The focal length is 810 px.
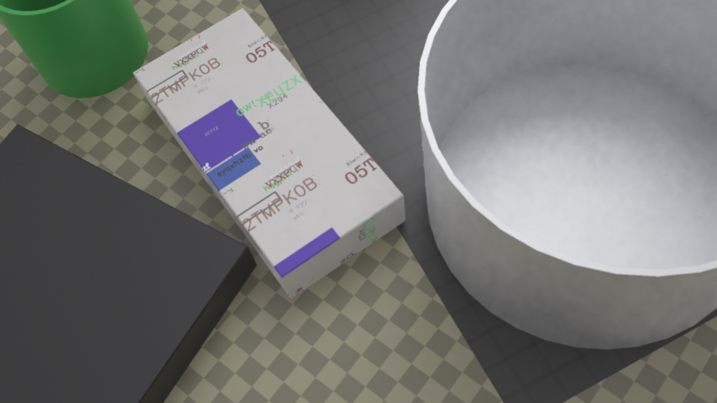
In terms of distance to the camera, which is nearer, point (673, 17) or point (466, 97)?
point (673, 17)

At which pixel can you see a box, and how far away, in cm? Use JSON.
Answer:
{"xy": [271, 151], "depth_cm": 48.6}

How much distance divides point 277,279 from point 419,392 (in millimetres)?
106

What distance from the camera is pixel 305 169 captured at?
0.479 meters

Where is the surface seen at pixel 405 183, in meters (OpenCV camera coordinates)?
(0.029, -0.011, 0.508)

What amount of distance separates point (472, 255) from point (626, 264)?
0.351ft

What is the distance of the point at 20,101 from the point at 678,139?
0.436 meters

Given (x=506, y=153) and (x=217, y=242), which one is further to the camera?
(x=506, y=153)

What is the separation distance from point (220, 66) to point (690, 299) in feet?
1.013

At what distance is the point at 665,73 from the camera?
51.1 centimetres

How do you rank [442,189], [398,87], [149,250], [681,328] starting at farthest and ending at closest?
[398,87]
[149,250]
[681,328]
[442,189]

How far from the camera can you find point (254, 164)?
19.02 inches

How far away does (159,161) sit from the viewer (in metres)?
0.531

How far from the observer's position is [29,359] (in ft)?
1.461

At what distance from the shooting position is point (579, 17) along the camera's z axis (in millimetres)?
494

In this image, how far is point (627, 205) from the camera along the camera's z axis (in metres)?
0.484

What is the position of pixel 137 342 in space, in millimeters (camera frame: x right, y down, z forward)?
(-121, 77, 445)

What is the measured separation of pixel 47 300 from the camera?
0.461 m
